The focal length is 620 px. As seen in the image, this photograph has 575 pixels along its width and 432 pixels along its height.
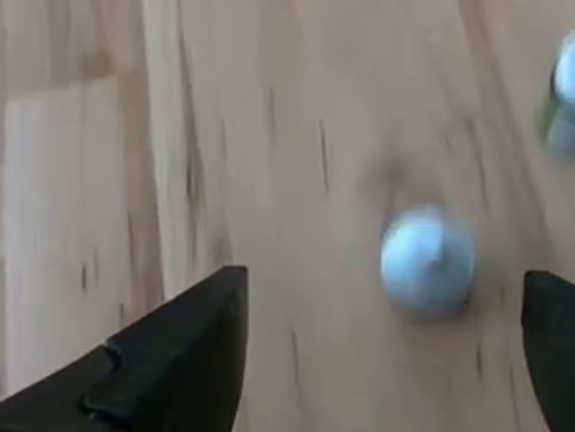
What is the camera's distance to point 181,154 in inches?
6.68

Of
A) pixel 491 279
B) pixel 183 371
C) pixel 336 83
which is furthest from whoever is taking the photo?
pixel 336 83

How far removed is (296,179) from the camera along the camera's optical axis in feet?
0.526

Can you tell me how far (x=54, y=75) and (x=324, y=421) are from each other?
0.124 metres

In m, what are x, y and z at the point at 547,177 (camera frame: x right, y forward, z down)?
(0.063, 0.145, -0.009)

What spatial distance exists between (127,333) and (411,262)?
0.161 feet

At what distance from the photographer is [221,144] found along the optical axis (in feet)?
0.549

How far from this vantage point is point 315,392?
0.481 ft

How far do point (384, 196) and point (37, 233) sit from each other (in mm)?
94

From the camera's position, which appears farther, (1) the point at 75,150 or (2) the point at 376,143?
(1) the point at 75,150

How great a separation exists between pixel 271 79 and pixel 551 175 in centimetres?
7.7

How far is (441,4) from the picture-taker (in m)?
0.162

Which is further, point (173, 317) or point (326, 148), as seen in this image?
point (326, 148)

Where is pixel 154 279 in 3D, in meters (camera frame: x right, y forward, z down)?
(-0.034, 0.163, 0.016)

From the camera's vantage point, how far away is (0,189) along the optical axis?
0.180 m

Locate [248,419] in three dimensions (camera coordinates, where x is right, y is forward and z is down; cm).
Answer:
(-0.9, 14.9, 4.8)

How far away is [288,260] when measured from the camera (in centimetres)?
15.6

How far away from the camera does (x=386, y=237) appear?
15.1 centimetres

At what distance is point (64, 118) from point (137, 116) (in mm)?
22

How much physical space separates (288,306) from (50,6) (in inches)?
4.65

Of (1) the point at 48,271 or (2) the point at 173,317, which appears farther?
(1) the point at 48,271

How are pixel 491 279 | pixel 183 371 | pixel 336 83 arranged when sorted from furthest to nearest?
pixel 336 83
pixel 491 279
pixel 183 371

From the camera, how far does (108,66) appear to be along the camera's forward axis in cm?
18.2
